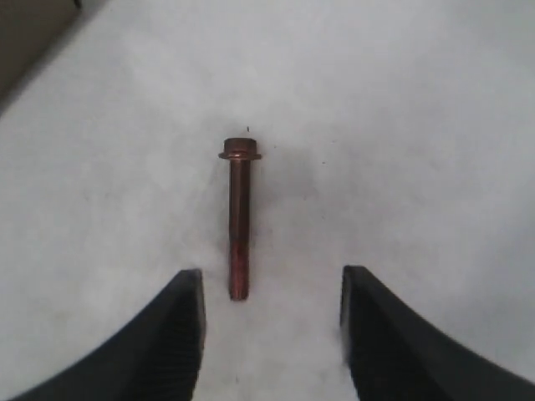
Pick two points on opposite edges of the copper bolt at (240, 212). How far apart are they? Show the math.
Real size ≈ 7.0 cm
Opposite edges: (240, 138), (240, 300)
Size in the image = 300 − 138 = 162 px
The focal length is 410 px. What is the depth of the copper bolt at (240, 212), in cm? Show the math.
Depth = focal length × real size / size in the image = 410 × 7.0 / 162 = 17.7 cm
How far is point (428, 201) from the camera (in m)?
0.200
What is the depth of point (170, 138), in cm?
18.3
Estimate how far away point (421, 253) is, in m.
0.199
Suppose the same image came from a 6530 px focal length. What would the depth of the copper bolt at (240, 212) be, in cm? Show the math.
Depth = focal length × real size / size in the image = 6530 × 7.0 / 162 = 282.2 cm
